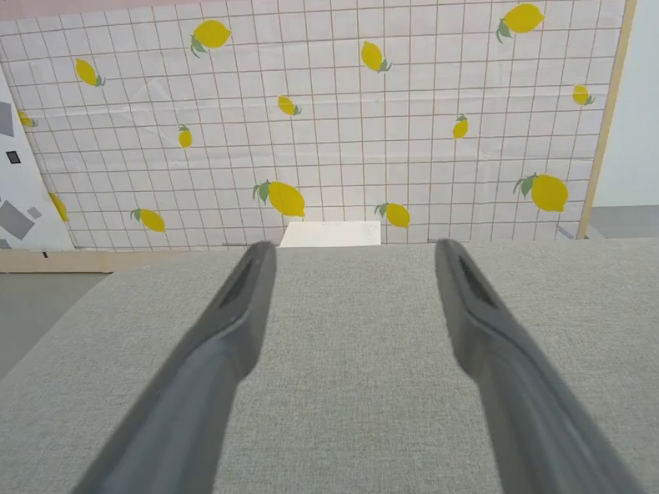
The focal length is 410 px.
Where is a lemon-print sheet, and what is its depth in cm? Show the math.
Position in the image: (397, 108)
Edge pixels: (26, 126), (602, 110)
Size in pixels = √((602 - 26)² + (126 - 110)²) = 576 px
Physical size ≈ 120.5 cm
Depth = focal length × physical size / size in pixels = 410 × 120.5 / 576 = 85.8 cm
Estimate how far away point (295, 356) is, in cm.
28.2
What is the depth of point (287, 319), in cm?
31.9
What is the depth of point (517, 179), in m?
0.87
